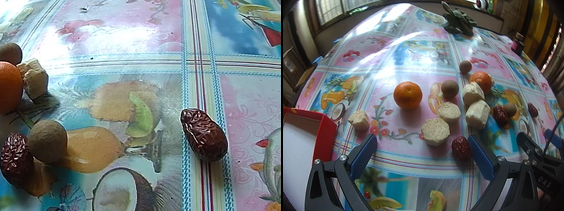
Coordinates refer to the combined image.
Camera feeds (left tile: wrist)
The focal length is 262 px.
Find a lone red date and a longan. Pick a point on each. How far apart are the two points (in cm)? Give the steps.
Lone red date: at (203, 134), depth ≈ 12.2 cm
Longan: at (47, 135), depth ≈ 11.9 cm
Difference across the image ≈ 7.6 cm
Depth difference = 12.2 − 11.9 = 0.3 cm
Total distance = √(difference across the image² + depth difference²) = √(7.6² + 0.3²) = 7.6 cm
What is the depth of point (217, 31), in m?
0.20
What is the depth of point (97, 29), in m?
0.20
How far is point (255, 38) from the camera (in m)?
0.19
